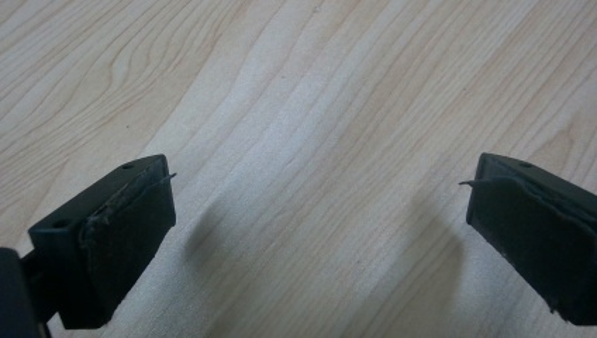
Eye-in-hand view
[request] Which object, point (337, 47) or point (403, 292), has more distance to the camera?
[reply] Point (337, 47)
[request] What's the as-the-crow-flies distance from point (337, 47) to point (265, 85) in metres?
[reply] 0.036 m
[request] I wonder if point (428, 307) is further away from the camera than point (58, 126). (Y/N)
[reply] N
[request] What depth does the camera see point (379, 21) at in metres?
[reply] 0.136 m
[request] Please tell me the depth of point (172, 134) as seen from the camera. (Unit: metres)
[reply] 0.117 m
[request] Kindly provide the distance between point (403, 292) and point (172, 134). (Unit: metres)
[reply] 0.099 m
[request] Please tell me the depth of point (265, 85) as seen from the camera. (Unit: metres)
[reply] 0.125 m
